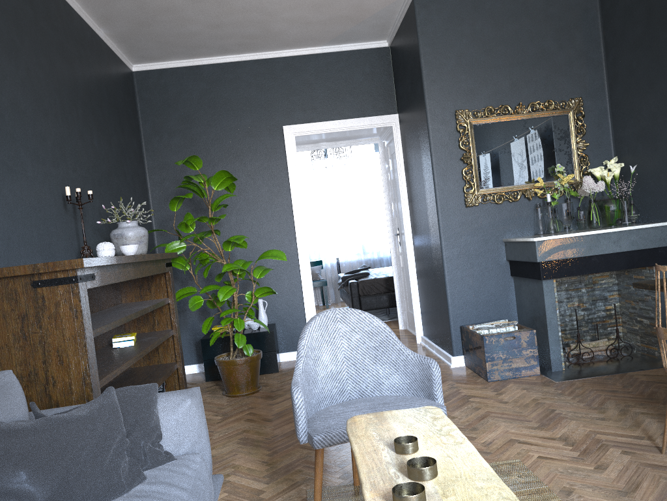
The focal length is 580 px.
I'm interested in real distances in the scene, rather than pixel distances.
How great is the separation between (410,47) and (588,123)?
5.18 feet

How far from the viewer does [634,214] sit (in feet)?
14.1

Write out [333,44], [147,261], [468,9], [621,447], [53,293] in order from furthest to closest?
[333,44]
[468,9]
[147,261]
[621,447]
[53,293]

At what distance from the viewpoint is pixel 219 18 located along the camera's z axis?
4.65m

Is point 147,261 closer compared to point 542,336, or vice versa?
point 147,261

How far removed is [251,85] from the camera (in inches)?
221

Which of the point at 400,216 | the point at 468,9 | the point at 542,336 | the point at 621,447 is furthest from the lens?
the point at 400,216

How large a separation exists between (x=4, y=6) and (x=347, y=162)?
7.48m

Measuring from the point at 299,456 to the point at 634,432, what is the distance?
5.57 feet

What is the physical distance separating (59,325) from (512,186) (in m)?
3.49

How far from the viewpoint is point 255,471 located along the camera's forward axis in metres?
2.95

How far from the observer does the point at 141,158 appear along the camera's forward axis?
5.47 m

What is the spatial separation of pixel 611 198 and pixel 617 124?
0.65 metres

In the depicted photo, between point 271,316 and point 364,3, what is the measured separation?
2944mm

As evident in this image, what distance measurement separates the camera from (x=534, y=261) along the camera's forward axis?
411 cm

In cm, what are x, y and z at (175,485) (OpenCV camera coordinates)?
(-51, 73, 188)

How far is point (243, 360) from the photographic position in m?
4.44

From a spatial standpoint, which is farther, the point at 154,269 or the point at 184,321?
the point at 184,321

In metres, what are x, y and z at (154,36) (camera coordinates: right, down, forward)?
(-1.51, -1.88, 4.87)

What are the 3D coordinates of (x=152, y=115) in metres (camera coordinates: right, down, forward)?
(-1.74, -1.38, 5.55)

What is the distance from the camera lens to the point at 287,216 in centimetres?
566

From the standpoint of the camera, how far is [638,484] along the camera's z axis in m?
2.33
